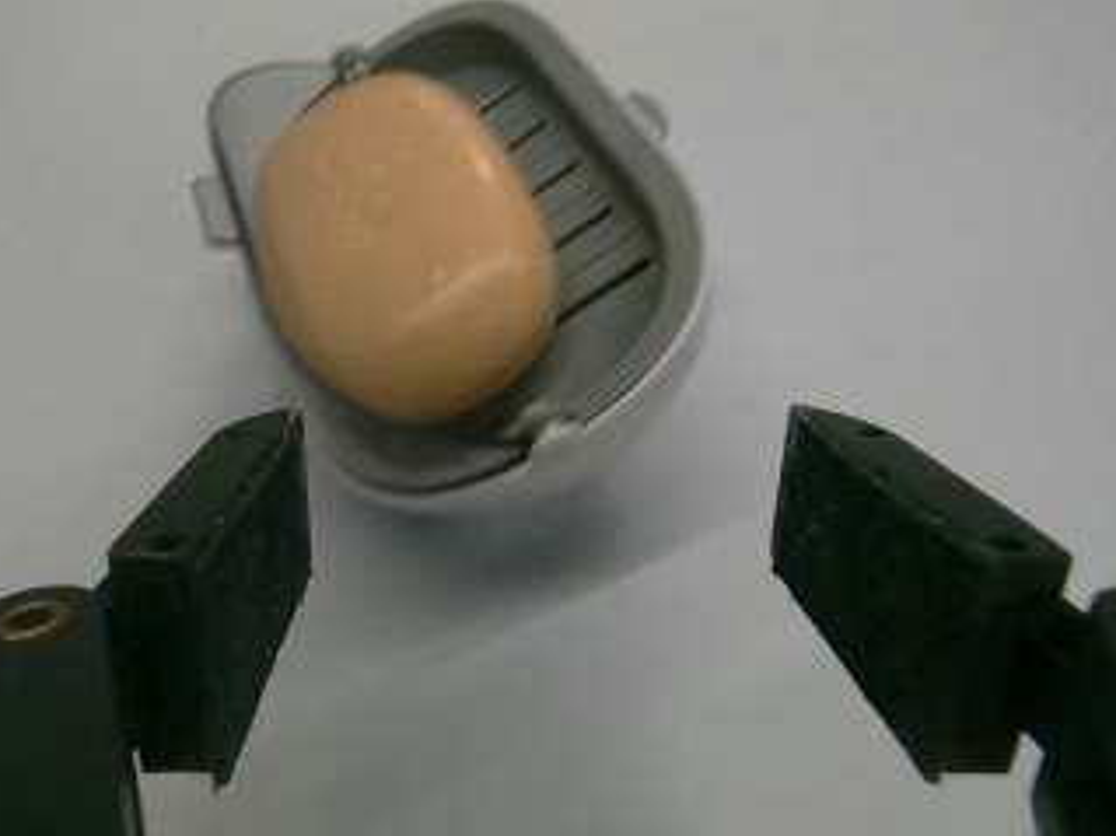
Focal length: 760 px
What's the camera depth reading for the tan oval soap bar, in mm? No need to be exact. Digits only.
135

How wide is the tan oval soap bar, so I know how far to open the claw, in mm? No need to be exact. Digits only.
52

